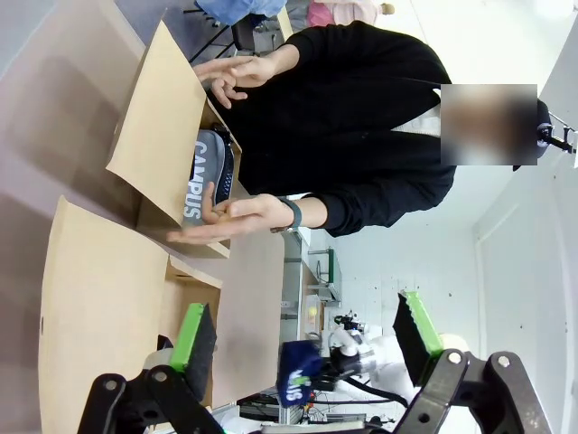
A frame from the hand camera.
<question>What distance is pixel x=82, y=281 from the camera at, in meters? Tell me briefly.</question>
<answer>From where the picture was taken, pixel x=82, y=281 is about 0.256 m away.</answer>
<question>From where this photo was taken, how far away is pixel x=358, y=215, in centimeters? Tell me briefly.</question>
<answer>Measured from the camera, pixel x=358, y=215 is 68.0 cm away.</answer>
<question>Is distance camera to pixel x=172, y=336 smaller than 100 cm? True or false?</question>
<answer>true</answer>
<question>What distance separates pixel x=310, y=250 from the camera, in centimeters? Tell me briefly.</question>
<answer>The camera is separated from pixel x=310, y=250 by 234.9 cm.</answer>
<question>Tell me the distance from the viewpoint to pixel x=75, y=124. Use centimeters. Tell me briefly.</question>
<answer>From where the picture was taken, pixel x=75, y=124 is about 34.6 cm away.</answer>
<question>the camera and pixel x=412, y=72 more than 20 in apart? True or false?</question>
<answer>true</answer>
